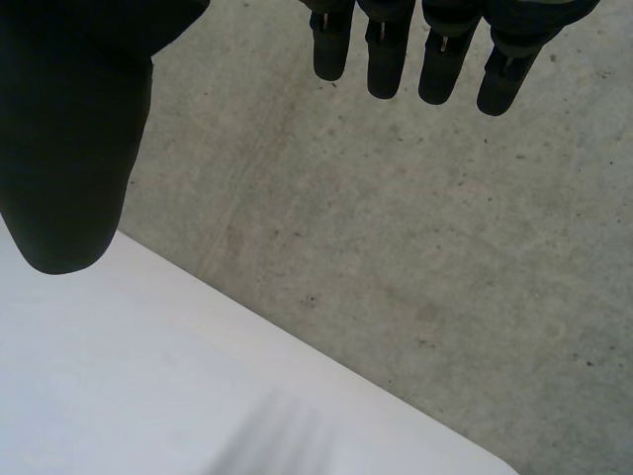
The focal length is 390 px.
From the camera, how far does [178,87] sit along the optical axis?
28.75 inches

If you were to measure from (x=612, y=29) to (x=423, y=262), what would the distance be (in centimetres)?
43.8

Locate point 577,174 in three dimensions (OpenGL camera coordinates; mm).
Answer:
(402, 91, -588)

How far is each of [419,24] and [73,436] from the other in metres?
0.698

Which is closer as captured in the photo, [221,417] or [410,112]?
[221,417]

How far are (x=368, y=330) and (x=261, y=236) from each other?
0.830 feet

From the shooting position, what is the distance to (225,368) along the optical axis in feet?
1.670

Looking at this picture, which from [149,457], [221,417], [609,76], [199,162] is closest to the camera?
[149,457]

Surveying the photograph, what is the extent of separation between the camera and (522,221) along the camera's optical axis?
61.1cm

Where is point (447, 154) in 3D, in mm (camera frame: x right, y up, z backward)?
(218, 129, -630)

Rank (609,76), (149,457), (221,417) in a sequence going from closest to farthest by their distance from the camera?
(149,457), (221,417), (609,76)

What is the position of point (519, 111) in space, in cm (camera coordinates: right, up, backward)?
(32.1, 19.1, -60.0)

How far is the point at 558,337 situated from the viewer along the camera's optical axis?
0.609m

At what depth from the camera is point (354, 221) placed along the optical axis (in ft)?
2.204

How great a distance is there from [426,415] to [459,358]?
115mm

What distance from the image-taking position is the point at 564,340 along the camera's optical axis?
1.994 feet

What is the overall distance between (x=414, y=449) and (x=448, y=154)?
0.445 m

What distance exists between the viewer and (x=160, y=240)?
2.500ft

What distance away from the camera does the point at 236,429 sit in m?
0.413

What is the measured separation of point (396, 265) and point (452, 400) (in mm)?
246

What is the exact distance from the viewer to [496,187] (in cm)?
61.6

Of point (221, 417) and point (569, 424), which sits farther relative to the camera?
point (569, 424)

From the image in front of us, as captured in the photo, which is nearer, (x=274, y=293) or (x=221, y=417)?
(x=221, y=417)
